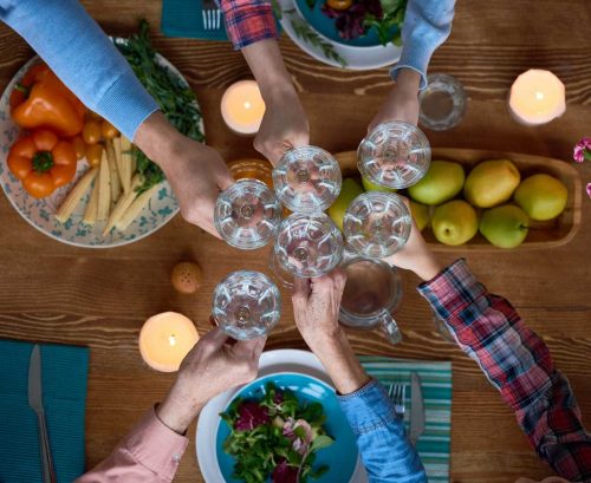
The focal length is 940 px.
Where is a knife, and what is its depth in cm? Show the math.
Position in the image: (416, 409)
Endpoints: (415, 372), (415, 444)
Size in pixels = 444 - 372 = 72 px
Real size: about 10.9 cm
Depth = focal length * real size / size in pixels = 940 * 10.9 / 72 = 142.3 cm
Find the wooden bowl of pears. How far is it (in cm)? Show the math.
Position in the image: (485, 200)
Endpoints: (343, 190), (579, 207)
Size in pixels = sqrt((579 - 343)^2 + (207 - 190)^2) = 237 px
Real size: about 35.5 cm
Depth = focal length * real size / size in pixels = 940 * 35.5 / 237 = 140.8 cm
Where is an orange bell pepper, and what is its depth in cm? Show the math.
Position in the image: (46, 103)
Endpoints: (17, 84), (82, 126)
Size in pixels = sqrt((82 - 17)^2 + (126 - 84)^2) = 77 px
Real size: about 11.8 cm
Depth = focal length * real size / size in pixels = 940 * 11.8 / 77 = 144.1 cm
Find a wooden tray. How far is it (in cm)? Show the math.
Position in the image: (525, 167)
Endpoints: (336, 157), (579, 211)
Size in pixels = sqrt((579 - 336)^2 + (211 - 157)^2) = 249 px
Real size: about 37.8 cm
Depth = focal length * real size / size in pixels = 940 * 37.8 / 249 = 142.7 cm
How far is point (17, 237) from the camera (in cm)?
146.0
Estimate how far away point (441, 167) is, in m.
1.40
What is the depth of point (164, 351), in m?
1.42
